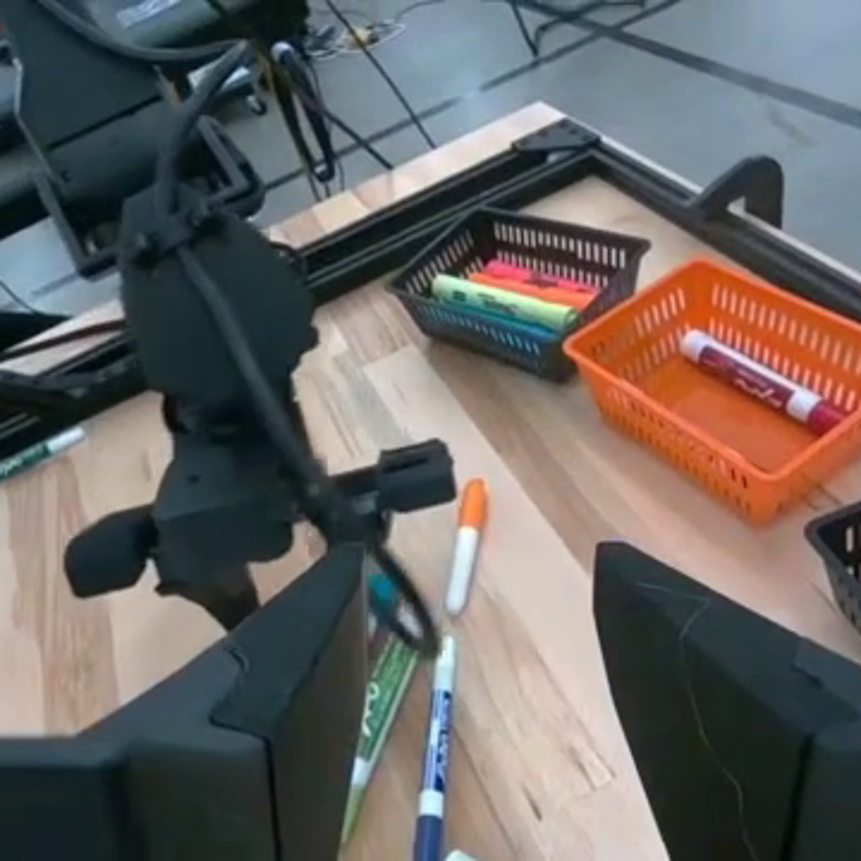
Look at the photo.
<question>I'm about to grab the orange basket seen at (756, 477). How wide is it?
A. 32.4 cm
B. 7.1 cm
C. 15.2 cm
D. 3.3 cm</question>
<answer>C. 15.2 cm</answer>
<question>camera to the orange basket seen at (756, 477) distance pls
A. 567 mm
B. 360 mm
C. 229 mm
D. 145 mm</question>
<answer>B. 360 mm</answer>
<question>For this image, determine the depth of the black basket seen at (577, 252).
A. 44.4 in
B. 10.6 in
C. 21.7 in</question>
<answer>C. 21.7 in</answer>
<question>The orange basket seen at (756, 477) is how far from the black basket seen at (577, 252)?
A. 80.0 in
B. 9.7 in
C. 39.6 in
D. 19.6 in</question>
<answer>B. 9.7 in</answer>
